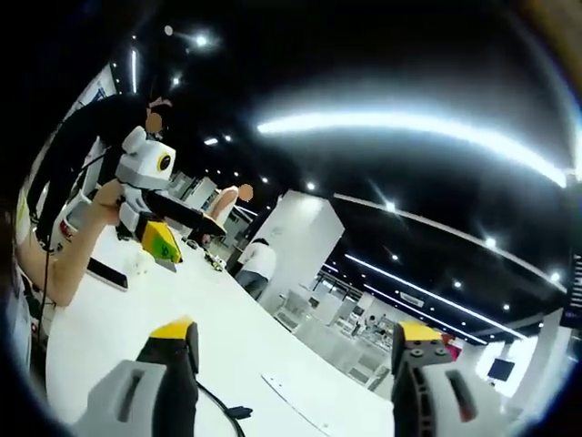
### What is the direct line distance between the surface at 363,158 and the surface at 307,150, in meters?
They're about 0.952 meters apart.

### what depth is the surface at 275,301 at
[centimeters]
I'd say 291.2 centimeters.

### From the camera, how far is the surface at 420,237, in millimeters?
The surface at 420,237 sits about 3032 millimeters away.

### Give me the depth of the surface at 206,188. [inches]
Estimated at 224.3 inches.

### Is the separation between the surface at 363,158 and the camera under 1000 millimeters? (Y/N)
N

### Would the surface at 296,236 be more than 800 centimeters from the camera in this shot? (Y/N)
N

